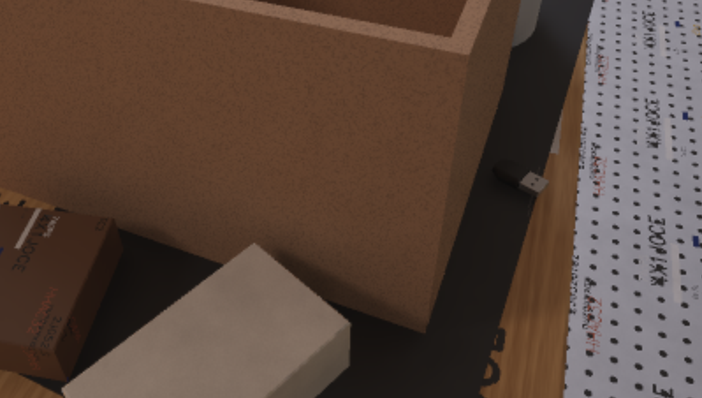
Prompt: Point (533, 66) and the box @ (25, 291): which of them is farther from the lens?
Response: Point (533, 66)

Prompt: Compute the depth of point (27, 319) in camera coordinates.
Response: Approx. 13.3in

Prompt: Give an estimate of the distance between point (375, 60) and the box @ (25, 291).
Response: Approx. 8.3in

